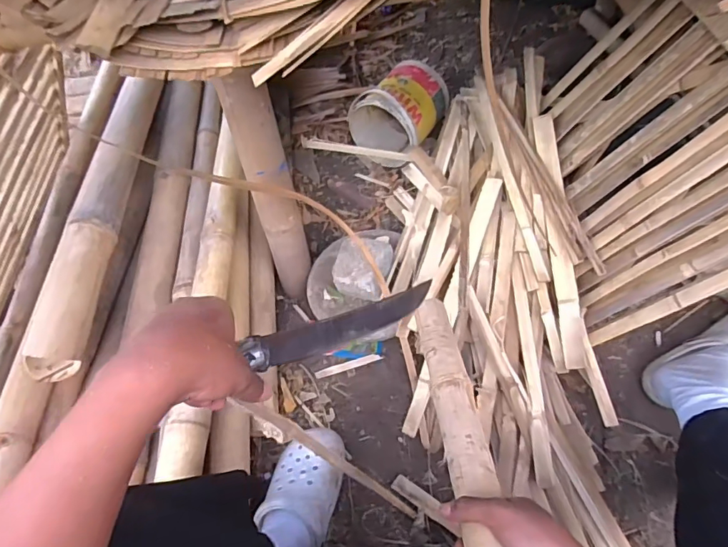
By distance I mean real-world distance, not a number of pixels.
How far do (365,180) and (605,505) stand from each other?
0.812 meters

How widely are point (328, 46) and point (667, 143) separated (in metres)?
1.041

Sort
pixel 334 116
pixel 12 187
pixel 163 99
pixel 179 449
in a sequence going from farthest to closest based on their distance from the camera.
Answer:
pixel 334 116 → pixel 163 99 → pixel 12 187 → pixel 179 449

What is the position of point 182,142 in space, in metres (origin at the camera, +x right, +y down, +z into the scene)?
(-0.393, -0.283, 1.050)

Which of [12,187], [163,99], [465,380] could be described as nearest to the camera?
[465,380]

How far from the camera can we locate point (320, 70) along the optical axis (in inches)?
52.18

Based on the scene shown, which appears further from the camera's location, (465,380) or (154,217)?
(154,217)

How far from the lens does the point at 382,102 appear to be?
1.057m

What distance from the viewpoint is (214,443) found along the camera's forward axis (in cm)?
77.2

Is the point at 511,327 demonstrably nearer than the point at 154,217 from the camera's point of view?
Yes

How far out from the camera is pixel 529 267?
842 millimetres

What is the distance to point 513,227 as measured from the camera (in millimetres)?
878

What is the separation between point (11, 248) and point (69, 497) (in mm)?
842

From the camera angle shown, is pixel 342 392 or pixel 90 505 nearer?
pixel 90 505

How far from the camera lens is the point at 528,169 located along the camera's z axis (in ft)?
2.997

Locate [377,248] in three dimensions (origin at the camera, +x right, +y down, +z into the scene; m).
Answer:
(0.027, -0.048, 0.936)

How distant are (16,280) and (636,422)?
3.834 feet

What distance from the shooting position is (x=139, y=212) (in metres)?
1.017

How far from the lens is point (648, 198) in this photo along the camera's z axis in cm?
76.8

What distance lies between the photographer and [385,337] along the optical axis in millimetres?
909

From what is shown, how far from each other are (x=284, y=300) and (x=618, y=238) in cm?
64.4

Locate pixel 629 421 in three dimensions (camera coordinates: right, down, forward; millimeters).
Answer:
(451, 250, 821)

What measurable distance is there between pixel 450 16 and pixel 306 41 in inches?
50.12
